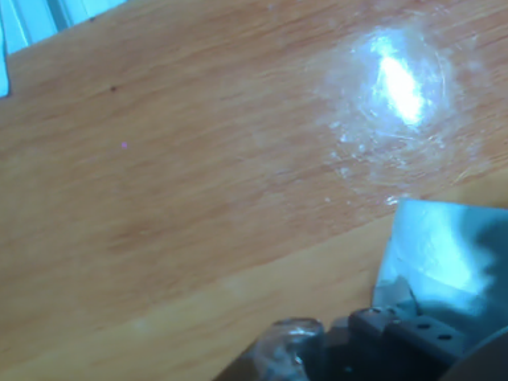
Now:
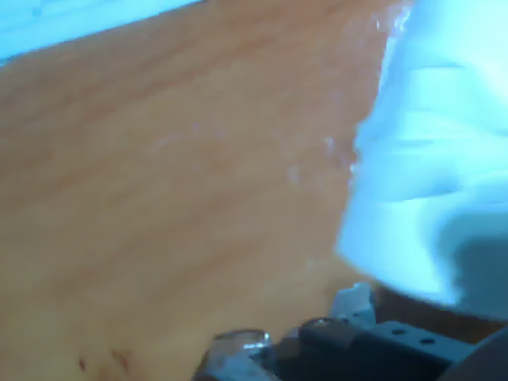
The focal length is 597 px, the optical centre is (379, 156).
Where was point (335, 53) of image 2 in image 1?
[119, 152]
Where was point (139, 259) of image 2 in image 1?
out of view
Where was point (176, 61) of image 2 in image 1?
out of view
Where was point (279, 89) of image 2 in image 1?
[68, 180]
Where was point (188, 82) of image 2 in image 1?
out of view
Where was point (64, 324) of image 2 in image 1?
out of view
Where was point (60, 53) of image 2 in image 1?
out of view
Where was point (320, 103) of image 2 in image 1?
[103, 196]
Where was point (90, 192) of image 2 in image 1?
out of view
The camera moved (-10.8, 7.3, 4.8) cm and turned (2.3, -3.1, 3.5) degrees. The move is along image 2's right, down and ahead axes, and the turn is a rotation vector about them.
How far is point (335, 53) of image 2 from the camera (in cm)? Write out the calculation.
Match in image 1: (119, 152)
Lens distortion: small
With the camera's turn undone = (119, 152) rotated by (-2.3, 3.1, -3.5) degrees = (157, 190)
Shift in x = 157 − 335 = -178 px
Pixels from centre = 157 − 379 = -222 px
Depth = (focal length × move right − pixels from centre × move ahead) / shift = (597 × (-10.8) − (-222) × 4.8) / (-178) = (-6447.6 − (-1065.6)) / (-178) = -5382 / (-178) = 30.2 cm
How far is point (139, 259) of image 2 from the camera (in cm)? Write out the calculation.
Match in image 1: out of view, so can't triangulate
Depth ≈ 31.7 cm
